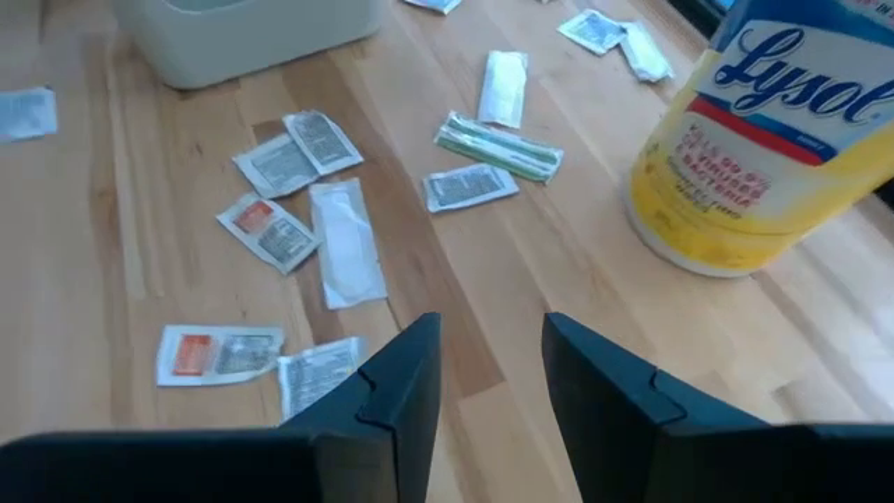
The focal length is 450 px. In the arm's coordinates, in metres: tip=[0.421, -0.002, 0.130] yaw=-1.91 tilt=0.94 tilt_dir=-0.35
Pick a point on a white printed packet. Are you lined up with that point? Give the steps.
White printed packet: pixel (274, 235)
Going straight down, the gripper lands at: (469, 439)
Error right in the picture ≈ -0.118 m
Error up in the picture ≈ 0.113 m
Picture right, in the arm's axes = (cos(yaw), sin(yaw)) = (cos(-1.91), sin(-1.91)) = (-0.333, -0.943)
Picture up, in the arm's axes = (-sin(yaw), cos(yaw)) = (0.943, -0.333)
Move = error right · picture right + error up · picture up = -0.118 · (-0.333, -0.943) + 0.113 · (0.943, -0.333) = (0.146, 0.074) m
Target = tip + move = (0.421, -0.002) + (0.146, 0.074) = (0.567, 0.072) m
Length of the move = √(0.146² + 0.074²) = 0.164 m
Lined up (within 0.02 m)? 0.164 ≥ 0.02, so no
